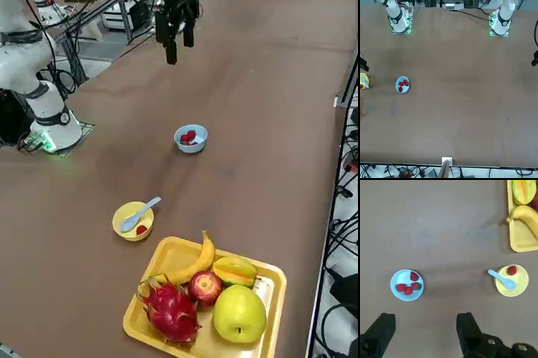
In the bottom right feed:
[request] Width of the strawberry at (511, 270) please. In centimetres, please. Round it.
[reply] around 3 cm
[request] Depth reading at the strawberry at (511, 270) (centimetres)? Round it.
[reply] around 52 cm
